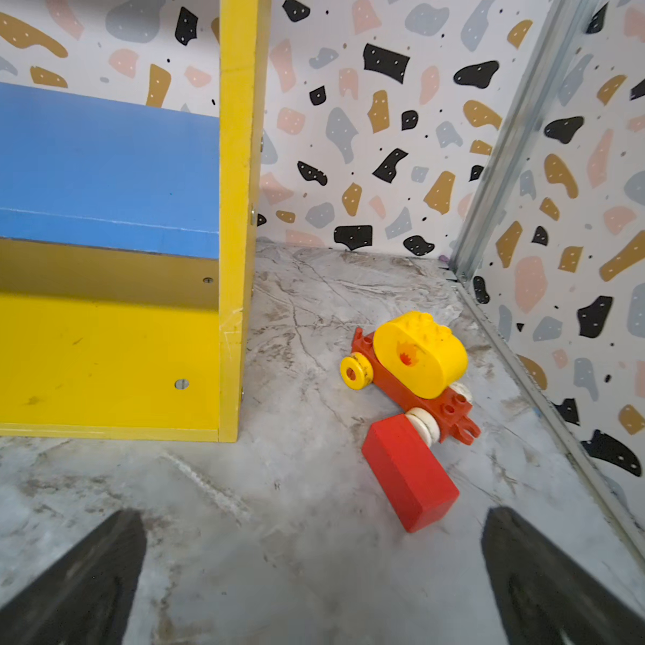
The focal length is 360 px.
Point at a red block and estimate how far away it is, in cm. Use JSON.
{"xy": [414, 480], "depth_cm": 21.4}
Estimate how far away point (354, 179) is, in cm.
46.7
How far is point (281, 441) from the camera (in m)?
0.252
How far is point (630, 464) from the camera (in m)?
0.308
